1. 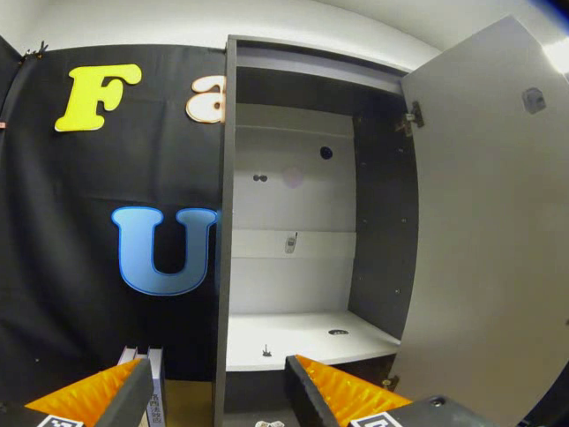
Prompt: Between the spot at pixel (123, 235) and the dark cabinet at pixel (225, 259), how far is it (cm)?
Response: 49.4

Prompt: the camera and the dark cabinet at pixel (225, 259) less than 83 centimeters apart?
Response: yes

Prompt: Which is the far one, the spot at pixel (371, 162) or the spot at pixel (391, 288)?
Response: spot at pixel (371, 162)

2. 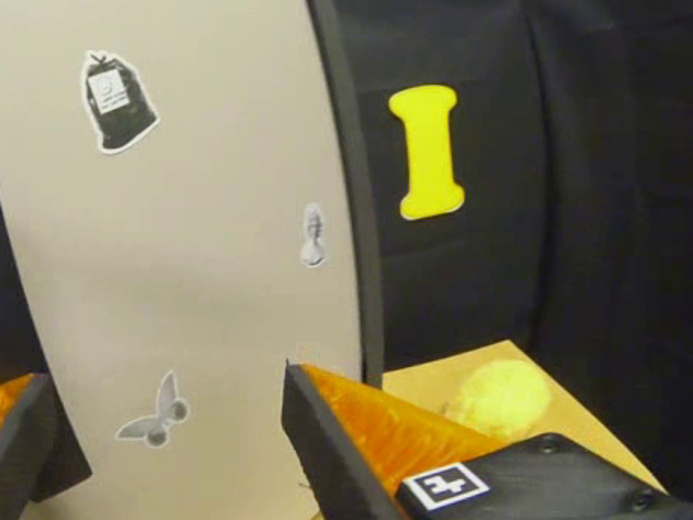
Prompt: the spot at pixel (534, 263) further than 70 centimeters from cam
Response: yes

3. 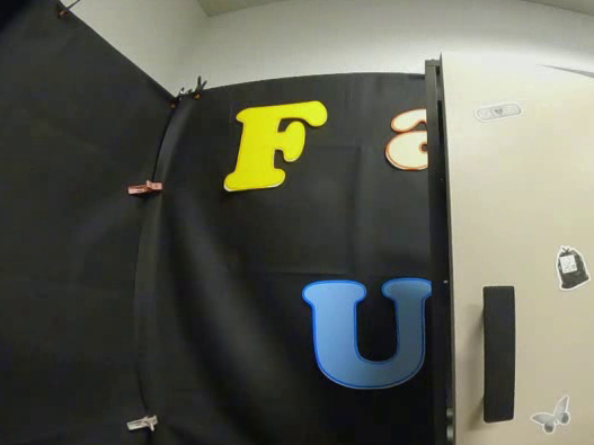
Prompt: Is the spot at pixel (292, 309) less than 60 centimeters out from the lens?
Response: no

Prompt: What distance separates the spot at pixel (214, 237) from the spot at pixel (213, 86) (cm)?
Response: 65.5

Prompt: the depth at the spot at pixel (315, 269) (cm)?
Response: 86.1

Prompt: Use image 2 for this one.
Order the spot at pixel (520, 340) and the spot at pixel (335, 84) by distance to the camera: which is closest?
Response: spot at pixel (335, 84)

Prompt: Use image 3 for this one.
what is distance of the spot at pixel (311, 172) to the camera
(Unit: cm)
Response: 95.9

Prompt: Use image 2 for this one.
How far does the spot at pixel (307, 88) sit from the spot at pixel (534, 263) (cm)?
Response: 110.5

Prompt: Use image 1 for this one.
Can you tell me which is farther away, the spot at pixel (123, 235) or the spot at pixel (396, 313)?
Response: spot at pixel (123, 235)

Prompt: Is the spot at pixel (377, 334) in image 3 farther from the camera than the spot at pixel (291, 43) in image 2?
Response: yes

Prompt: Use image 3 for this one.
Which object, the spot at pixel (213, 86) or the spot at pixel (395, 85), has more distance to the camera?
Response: spot at pixel (213, 86)

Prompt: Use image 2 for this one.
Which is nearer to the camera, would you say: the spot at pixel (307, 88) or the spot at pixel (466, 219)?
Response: spot at pixel (307, 88)

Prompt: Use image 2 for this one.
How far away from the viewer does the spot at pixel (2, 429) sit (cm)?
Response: 9.7

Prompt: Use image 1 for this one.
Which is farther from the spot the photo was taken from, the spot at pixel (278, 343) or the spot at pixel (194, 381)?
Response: spot at pixel (194, 381)

